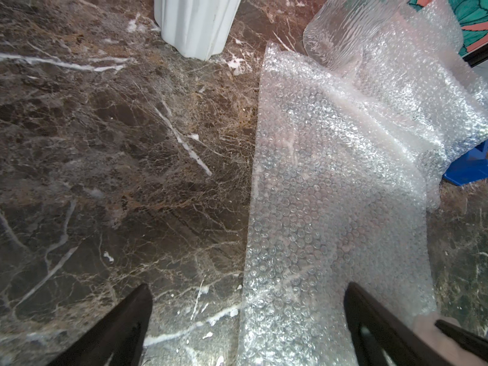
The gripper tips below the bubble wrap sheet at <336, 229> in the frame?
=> yes
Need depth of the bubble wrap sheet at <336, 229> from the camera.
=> 26.7 cm
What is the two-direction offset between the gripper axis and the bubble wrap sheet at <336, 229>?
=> 11.6 cm right; 8.9 cm down
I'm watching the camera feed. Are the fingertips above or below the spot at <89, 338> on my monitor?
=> above
